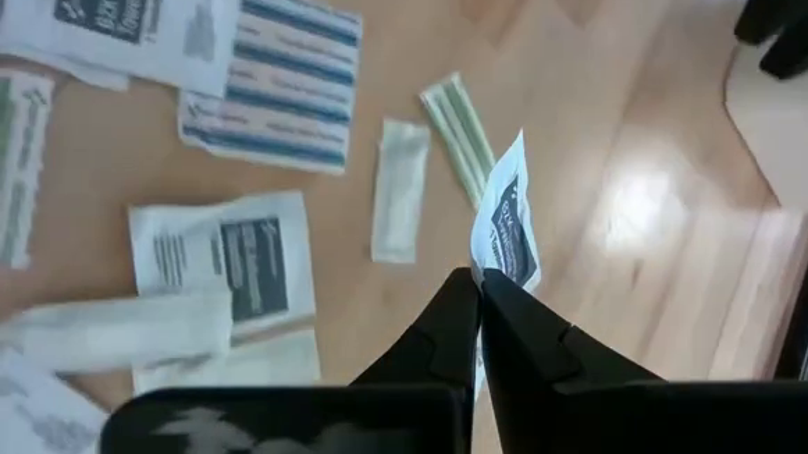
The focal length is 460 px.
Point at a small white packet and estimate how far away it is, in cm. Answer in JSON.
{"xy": [25, 88], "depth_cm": 12.6}
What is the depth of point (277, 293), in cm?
17.0
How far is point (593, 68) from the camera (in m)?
0.26
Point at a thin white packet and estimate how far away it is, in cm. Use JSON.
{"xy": [399, 167], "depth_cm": 19.5}
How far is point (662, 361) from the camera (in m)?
0.33
